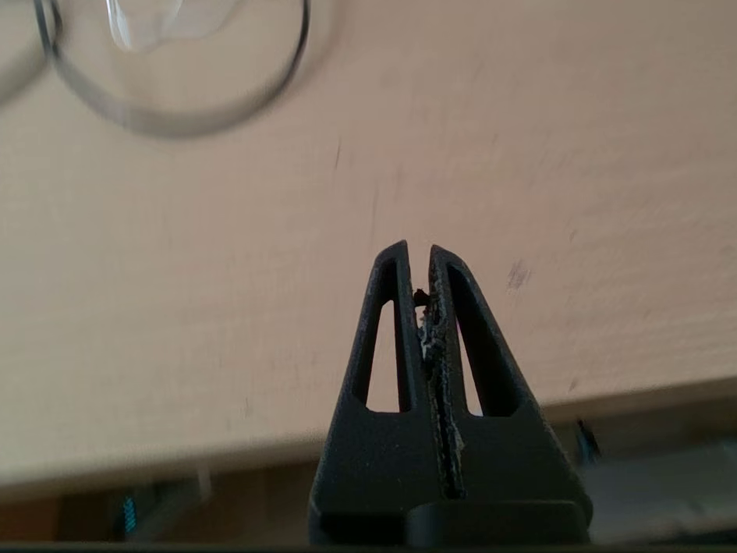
Could you estimate how far the surface at (x=64, y=164) is from the camera? 32.0 centimeters
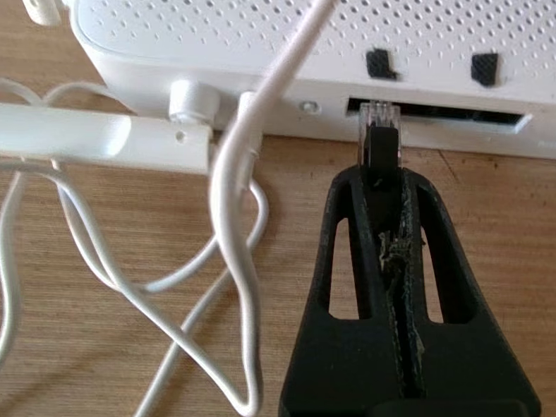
Could you estimate how far the surface at (x=389, y=210) is from the camera? 11.3 centimeters
